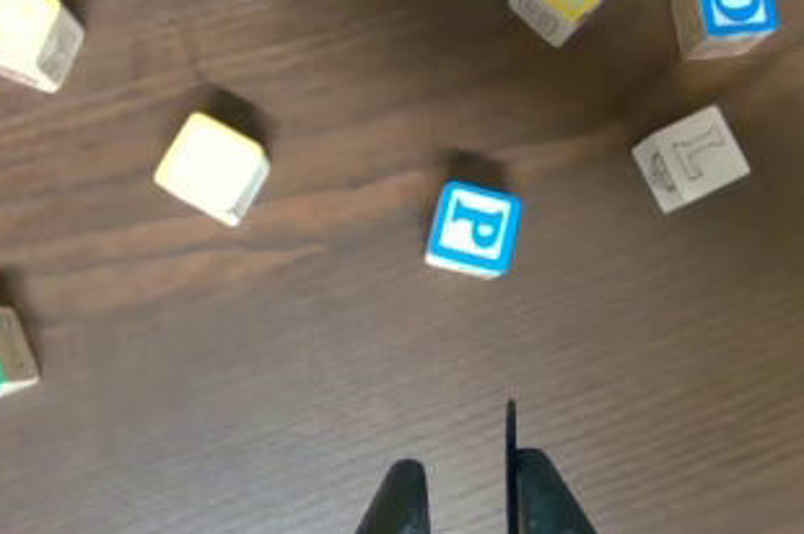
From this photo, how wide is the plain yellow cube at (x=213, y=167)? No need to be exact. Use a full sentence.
To grasp the plain yellow cube at (x=213, y=167), the gripper must open about 0.03 m.
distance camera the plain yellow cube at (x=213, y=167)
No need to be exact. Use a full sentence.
The camera sees the plain yellow cube at (x=213, y=167) at a depth of 0.31 m.
